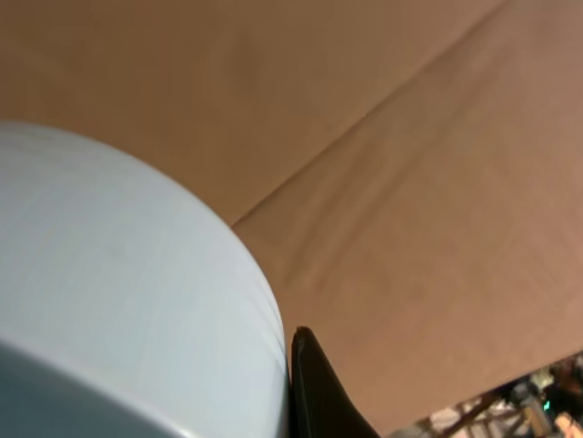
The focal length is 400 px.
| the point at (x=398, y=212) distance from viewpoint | 326 millimeters |
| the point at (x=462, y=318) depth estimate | 412 millimeters |
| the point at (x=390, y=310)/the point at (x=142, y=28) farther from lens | the point at (x=390, y=310) |
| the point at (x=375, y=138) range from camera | 285 millimeters |
